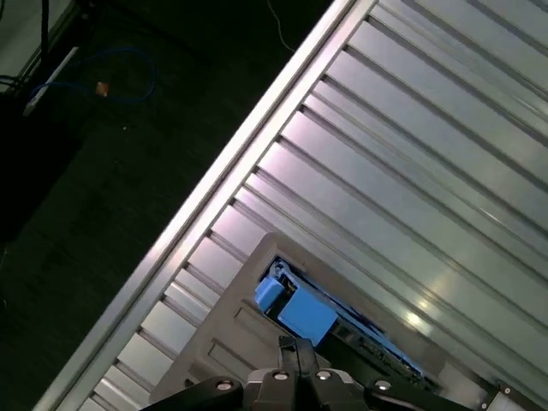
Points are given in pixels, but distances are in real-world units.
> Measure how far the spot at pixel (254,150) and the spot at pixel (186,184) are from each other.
About 83.8 cm
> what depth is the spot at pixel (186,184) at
About 113.6 cm
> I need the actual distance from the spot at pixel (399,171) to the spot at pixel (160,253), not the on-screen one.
About 25.5 cm
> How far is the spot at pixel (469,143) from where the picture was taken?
About 34.3 cm
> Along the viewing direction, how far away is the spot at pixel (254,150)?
About 34.5 cm
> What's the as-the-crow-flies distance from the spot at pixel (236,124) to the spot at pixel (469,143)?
About 88.9 cm
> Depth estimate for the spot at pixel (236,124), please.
About 114.0 cm
